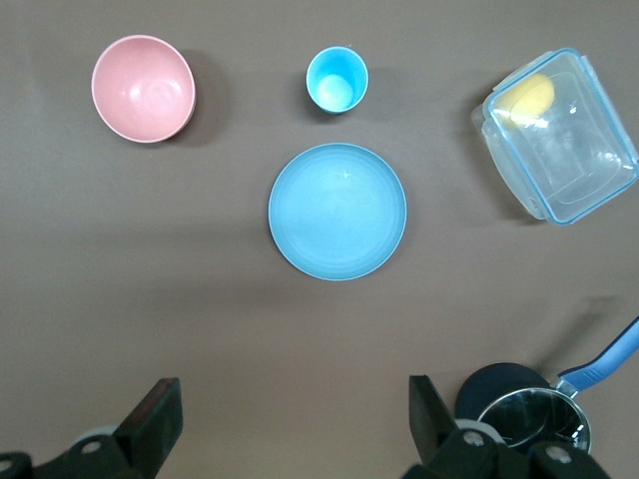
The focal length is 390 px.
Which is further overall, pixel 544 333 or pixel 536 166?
pixel 544 333

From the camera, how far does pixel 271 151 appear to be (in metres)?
0.570

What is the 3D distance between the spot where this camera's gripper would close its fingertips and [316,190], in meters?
0.435

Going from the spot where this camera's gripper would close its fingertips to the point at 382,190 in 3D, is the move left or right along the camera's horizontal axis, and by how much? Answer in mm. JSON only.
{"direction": "right", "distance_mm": 102}

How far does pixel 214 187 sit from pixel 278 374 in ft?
1.028

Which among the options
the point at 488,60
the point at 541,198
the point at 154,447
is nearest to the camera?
the point at 154,447

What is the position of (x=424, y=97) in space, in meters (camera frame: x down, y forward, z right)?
(-0.208, 0.557, 0.149)

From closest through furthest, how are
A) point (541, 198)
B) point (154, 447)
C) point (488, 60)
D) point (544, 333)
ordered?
point (154, 447) → point (541, 198) → point (488, 60) → point (544, 333)

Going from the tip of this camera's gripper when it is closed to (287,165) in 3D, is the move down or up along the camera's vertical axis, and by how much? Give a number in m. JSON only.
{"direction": "up", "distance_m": 0.172}

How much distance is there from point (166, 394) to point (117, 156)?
0.535m

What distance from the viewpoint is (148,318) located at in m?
0.609

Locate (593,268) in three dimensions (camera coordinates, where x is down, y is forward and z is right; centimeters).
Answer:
(4.3, 59.5, 42.2)

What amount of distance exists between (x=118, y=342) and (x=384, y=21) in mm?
634

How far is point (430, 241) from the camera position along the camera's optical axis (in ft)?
1.936

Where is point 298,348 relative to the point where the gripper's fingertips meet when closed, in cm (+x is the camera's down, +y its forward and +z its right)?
(11.2, 45.2, -2.7)

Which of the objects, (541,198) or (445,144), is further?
(445,144)

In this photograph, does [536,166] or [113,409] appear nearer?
[536,166]

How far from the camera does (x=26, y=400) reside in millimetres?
626

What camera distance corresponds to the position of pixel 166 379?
14.4cm

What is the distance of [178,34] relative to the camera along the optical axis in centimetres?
54.4

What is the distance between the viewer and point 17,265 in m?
0.595

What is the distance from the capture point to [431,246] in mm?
591

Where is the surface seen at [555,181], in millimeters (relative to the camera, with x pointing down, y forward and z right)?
(-82, 520, 317)

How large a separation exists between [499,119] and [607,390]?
48.2cm

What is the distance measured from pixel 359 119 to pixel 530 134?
0.761 ft

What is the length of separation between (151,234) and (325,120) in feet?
1.033

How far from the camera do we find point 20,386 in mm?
622
